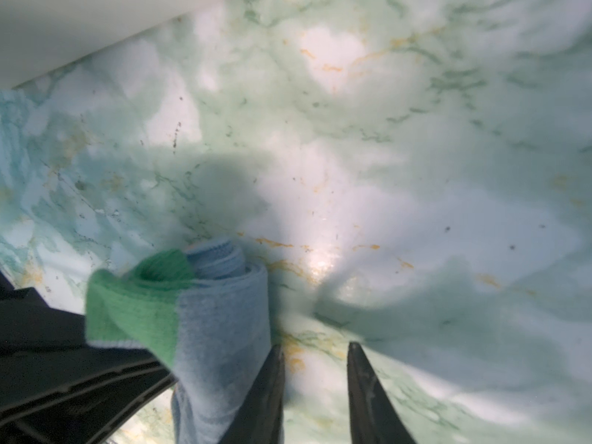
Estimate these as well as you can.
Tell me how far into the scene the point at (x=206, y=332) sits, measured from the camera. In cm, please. 8.0 centimetres.
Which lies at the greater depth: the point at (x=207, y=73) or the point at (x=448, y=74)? The point at (x=207, y=73).
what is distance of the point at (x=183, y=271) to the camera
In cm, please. 8.7 centimetres.
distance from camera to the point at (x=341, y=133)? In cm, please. 8.4 centimetres.
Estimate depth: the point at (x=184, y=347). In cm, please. 8.0 centimetres.
